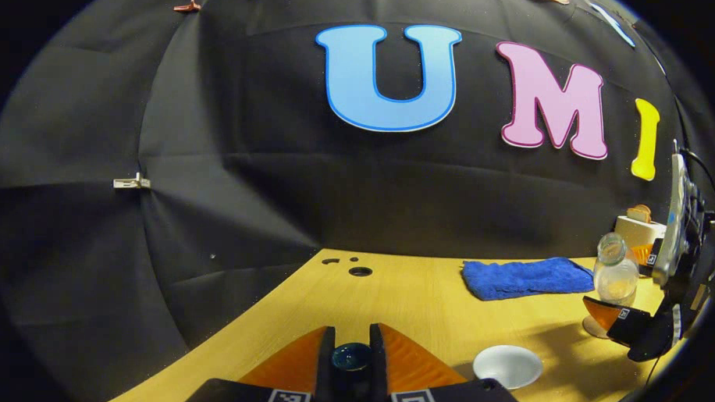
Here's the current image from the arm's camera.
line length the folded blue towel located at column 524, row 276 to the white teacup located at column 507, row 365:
0.305 metres
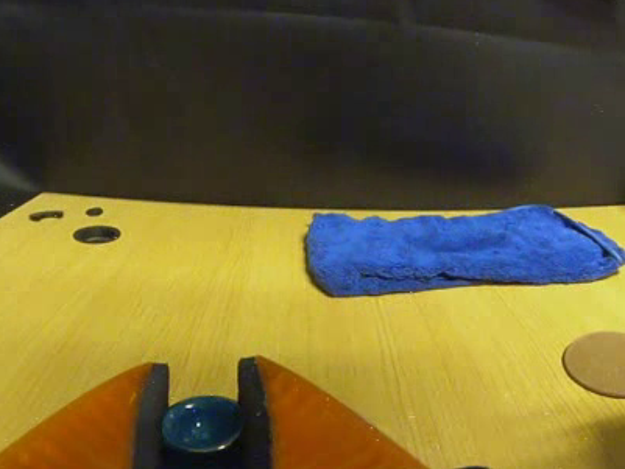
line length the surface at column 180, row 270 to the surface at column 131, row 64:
0.268 metres
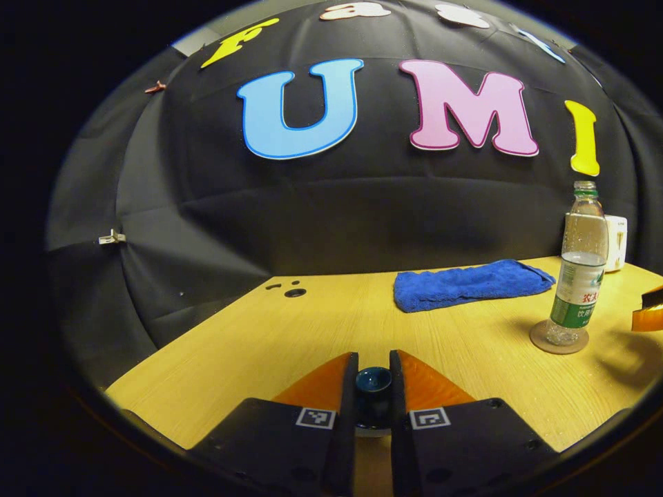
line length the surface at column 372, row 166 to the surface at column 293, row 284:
0.399 metres
